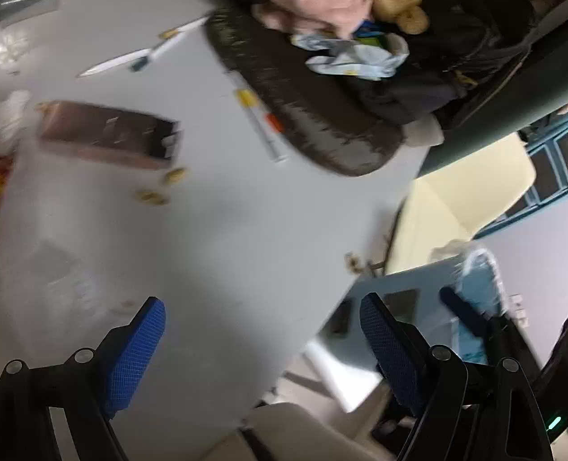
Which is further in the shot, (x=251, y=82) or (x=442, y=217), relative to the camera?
(x=442, y=217)

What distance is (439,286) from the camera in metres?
0.352

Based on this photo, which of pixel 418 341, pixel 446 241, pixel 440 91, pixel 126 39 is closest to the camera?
pixel 418 341

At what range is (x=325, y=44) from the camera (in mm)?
407

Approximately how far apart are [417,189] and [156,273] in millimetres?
753

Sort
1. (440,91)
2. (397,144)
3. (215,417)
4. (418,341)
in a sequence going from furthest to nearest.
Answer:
(397,144)
(440,91)
(215,417)
(418,341)

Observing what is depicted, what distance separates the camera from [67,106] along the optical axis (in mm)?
216

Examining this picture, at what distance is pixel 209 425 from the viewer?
23.2cm

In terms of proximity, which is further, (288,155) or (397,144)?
(397,144)

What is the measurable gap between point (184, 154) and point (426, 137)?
44.4 cm

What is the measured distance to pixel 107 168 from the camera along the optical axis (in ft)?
0.838

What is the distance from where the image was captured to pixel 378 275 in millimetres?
681

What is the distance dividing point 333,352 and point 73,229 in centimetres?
53.5

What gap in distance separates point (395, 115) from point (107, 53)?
483mm

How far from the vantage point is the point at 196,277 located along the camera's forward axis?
0.274 m

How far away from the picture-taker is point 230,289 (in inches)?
11.34

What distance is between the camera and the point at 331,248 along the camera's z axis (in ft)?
1.199

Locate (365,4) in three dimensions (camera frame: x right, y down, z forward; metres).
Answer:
(0.153, -0.390, 0.345)

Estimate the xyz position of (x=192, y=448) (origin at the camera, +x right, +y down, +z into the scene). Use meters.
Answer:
(-0.091, 0.235, 0.215)

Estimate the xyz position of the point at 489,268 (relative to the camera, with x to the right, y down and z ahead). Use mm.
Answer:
(388, 73, 411)

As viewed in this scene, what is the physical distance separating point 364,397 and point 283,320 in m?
0.476

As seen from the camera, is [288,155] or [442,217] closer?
[288,155]

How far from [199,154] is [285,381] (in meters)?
0.843
